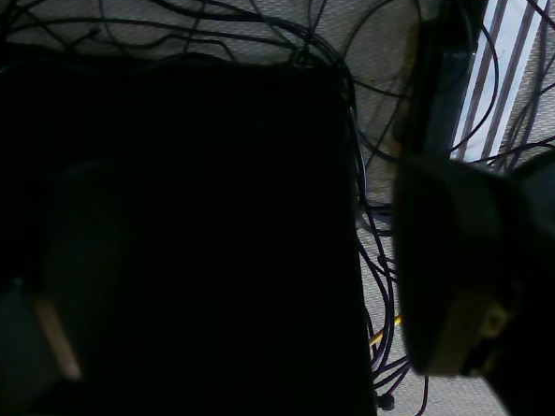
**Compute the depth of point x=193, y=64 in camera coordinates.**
623 millimetres.

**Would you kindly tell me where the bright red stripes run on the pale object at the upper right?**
Its stripes are dark grey, not red.

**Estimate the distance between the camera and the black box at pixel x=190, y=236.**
364 millimetres.

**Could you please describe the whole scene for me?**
A very dark, black rectangular area fills much of the view, with many thin dark cables running along its edges over a light grey textured surface. Blurry dark shapes, probably parts of the gripper, appear at the left and right. A pale striped object is at the upper right.

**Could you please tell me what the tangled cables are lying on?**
A light grey textured surface.

